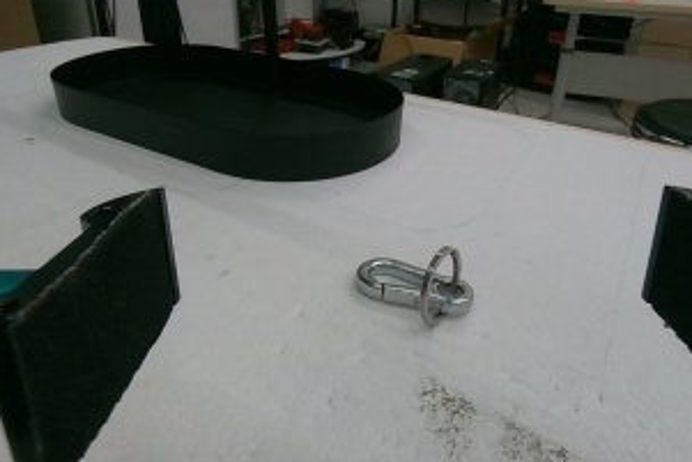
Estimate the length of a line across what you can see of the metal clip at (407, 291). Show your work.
Real size ~ 3.8 cm
Opposite edges: (371, 298), (464, 282)
Apparent size = sqrt((464 - 371)**2 + (298 - 282)**2) = 94 px
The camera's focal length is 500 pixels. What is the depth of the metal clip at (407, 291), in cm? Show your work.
Distance from the camera = focal length * real size / apparent size = 500 * 3.8 / 94 = 20.2 cm
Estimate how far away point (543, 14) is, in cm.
254.8
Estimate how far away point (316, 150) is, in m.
0.29
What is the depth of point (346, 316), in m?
0.19
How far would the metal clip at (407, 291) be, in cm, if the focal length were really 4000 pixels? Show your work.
Distance from the camera = focal length * real size / apparent size = 4000 * 3.8 / 94 = 161.7 cm
